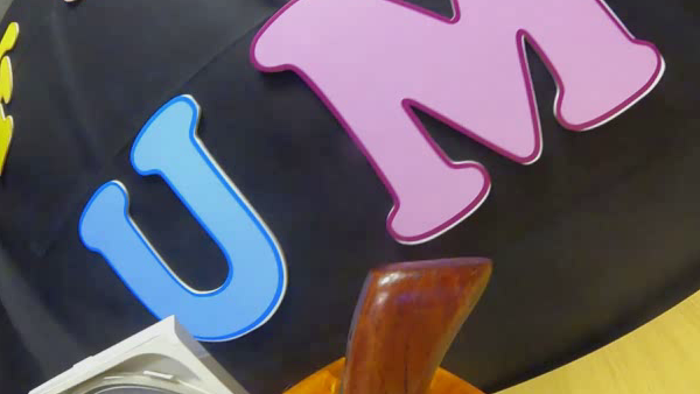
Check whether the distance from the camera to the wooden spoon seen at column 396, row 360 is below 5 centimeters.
nope
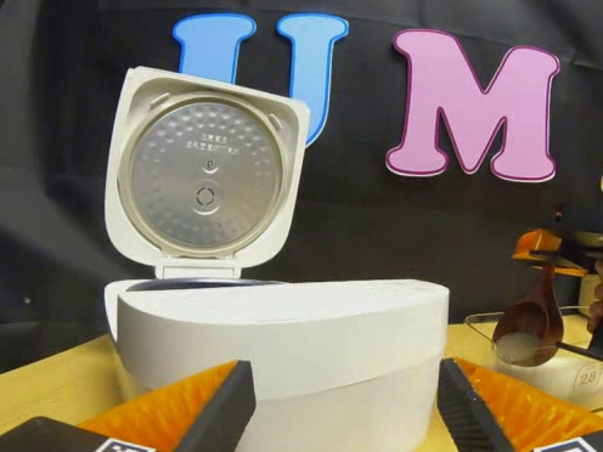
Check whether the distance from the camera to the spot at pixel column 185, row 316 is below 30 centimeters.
yep
